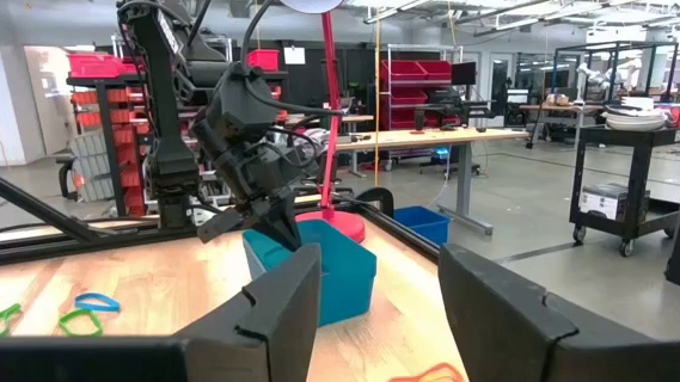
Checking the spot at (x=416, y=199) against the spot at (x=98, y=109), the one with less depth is the spot at (x=98, y=109).
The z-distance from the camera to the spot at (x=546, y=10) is 513 centimetres.
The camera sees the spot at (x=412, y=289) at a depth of 51 centimetres.
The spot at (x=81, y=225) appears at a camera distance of 66 centimetres.
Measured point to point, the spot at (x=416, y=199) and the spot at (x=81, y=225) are 306 centimetres apart.
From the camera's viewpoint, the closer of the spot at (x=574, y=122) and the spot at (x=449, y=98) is the spot at (x=449, y=98).
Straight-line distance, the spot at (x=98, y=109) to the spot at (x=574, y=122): 500 centimetres.
